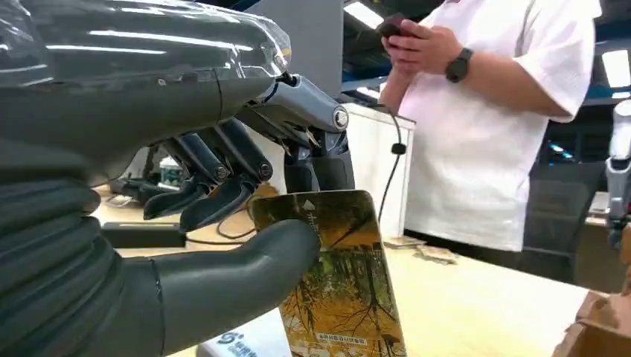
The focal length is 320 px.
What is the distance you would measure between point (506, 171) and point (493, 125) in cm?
9.3

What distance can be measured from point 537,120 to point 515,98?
77mm

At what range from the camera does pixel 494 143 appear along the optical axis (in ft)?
2.036

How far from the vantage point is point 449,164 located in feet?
2.187

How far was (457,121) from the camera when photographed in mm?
655

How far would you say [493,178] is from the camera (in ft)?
2.064

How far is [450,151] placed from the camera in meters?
0.664

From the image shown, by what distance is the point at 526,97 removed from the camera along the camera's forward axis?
1.888 feet

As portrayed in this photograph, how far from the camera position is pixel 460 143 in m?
0.650

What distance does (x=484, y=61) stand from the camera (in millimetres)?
587

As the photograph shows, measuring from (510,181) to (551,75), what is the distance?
0.657ft

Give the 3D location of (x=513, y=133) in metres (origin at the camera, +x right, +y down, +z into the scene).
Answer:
(0.377, -0.089, 0.611)

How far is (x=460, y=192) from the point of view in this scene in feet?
2.139

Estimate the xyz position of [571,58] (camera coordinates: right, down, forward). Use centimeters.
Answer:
(44.0, -20.9, 54.9)

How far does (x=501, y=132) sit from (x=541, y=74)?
115 millimetres

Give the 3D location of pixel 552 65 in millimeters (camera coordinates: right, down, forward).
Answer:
(410, -199, 552)
